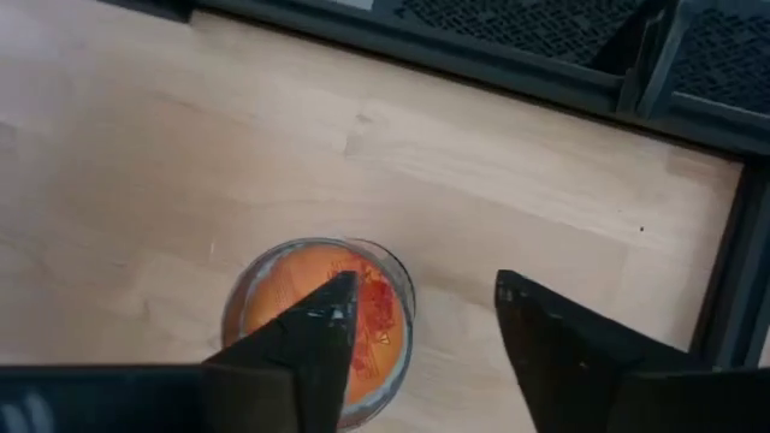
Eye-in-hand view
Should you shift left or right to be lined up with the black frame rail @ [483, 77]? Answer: My answer: right.
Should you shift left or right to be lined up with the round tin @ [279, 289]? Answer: My answer: left.
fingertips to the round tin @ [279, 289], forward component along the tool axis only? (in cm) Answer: Around 5.3 centimeters to go.
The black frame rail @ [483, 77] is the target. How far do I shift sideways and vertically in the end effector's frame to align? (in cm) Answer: Go 4.6 centimeters to the right and 5.4 centimeters up.
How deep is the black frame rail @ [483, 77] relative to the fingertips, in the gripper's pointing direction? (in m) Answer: About 0.149 meters along the axis.
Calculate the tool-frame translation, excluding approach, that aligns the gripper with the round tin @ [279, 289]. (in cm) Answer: Aligning the claw with the round tin @ [279, 289] in the gripper's frame takes 5.8 centimeters to the left and 3.3 centimeters down.
